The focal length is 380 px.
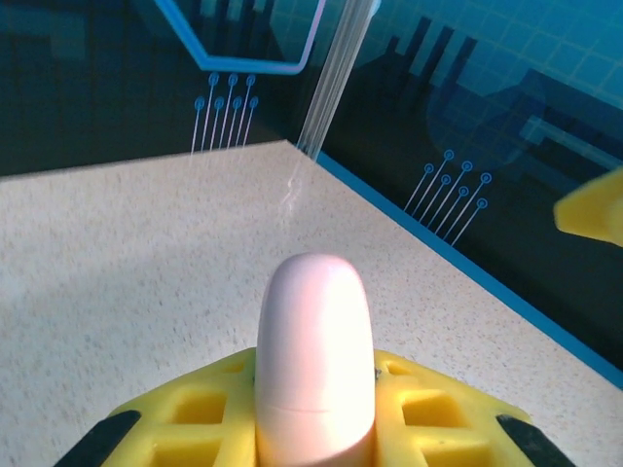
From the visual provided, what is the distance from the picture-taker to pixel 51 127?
0.45 m

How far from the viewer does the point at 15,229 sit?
39.3cm

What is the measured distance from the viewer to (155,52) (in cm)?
48.4

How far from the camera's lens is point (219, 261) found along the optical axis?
45.5 cm

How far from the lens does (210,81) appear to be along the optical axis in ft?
1.87

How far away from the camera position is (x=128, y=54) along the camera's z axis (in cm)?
46.4

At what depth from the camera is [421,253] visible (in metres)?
0.62

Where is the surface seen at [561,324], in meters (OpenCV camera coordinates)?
(0.399, 0.146, 0.598)

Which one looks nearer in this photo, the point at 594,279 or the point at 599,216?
the point at 599,216

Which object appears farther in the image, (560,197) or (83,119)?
(560,197)

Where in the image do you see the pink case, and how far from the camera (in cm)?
[314,360], 6.1 cm

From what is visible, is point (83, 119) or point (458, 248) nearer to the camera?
point (83, 119)

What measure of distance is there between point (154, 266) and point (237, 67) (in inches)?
13.68

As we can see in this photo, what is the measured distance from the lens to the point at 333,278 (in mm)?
69

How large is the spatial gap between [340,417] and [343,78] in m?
0.75

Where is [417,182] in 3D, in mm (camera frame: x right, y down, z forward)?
(195, -93, 701)

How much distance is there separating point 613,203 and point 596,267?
0.45 metres

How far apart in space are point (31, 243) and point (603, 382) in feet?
2.38
